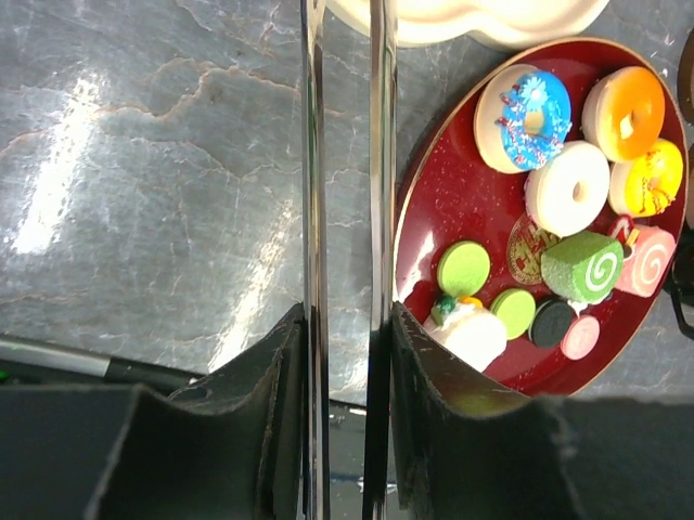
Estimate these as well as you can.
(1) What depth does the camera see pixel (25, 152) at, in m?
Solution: 0.202 meters
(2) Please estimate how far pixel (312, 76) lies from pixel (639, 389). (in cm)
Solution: 54.0 centimeters
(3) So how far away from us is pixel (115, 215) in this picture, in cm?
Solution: 22.5 centimeters
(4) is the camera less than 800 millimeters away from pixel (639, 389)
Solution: Yes
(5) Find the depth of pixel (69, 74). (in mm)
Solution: 200 millimeters
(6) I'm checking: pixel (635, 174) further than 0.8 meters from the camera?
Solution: No
